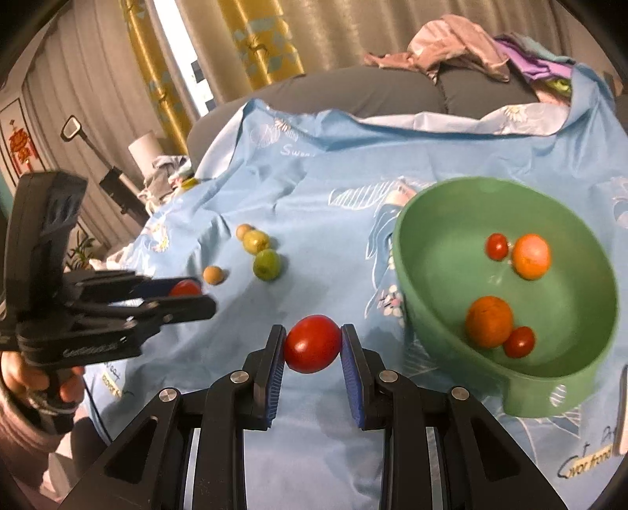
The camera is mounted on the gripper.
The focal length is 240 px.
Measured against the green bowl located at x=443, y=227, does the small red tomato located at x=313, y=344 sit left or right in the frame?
left
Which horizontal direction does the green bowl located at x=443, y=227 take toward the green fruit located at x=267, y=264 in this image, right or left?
left
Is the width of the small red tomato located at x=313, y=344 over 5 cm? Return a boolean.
False
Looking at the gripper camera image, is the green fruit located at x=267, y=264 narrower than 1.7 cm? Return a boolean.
False
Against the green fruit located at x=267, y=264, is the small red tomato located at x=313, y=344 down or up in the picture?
down
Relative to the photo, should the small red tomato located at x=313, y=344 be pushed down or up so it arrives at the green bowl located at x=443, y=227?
up
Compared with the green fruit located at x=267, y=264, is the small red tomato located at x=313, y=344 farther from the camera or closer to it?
closer
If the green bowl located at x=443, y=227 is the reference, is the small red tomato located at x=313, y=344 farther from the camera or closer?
closer
